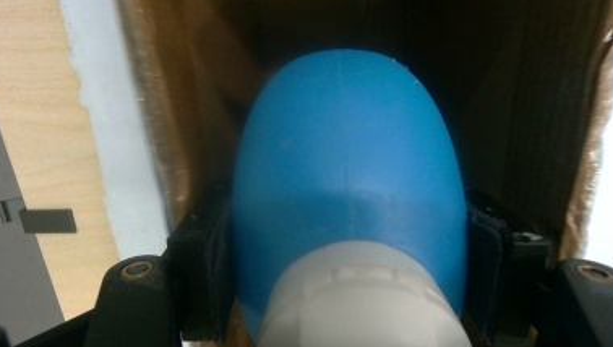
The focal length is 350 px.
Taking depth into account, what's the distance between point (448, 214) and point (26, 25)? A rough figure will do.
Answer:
I get 29 cm.
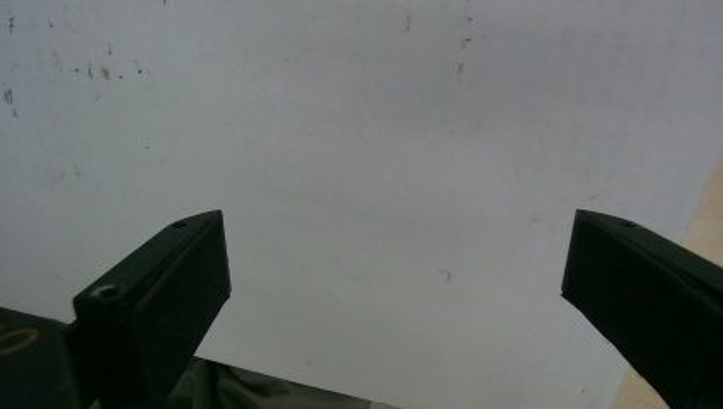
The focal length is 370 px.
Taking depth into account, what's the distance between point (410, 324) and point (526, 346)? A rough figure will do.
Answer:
I get 6 cm.
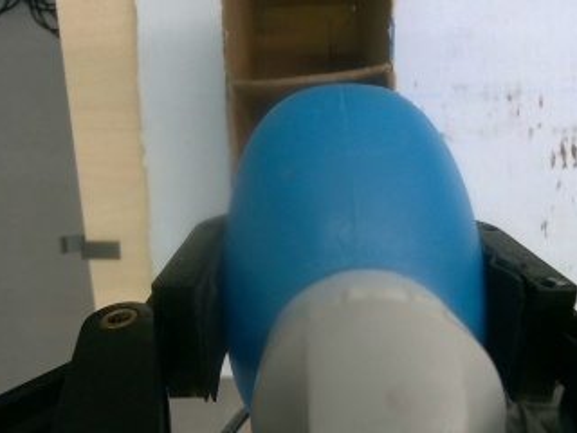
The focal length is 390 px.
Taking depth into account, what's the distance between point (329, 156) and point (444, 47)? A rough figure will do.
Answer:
I get 36 cm.
